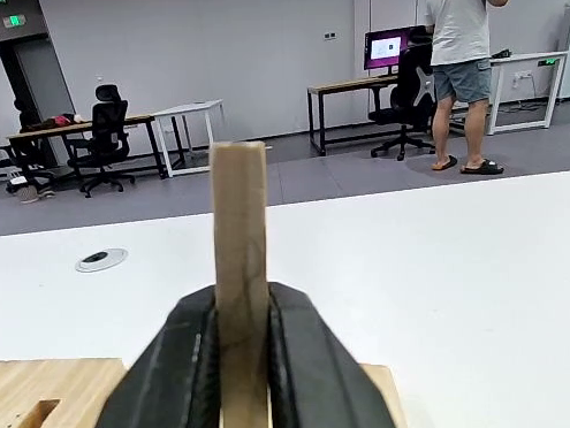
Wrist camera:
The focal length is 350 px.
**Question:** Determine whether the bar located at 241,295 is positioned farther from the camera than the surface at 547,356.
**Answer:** No

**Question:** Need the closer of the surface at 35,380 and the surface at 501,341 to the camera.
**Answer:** The surface at 35,380

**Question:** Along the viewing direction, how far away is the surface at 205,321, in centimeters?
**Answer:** 7.3 centimetres

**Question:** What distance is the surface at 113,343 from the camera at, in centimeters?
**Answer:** 23.3 centimetres

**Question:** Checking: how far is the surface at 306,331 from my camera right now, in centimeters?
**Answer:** 7.1 centimetres

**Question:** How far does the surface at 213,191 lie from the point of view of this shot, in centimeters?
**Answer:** 7.6 centimetres

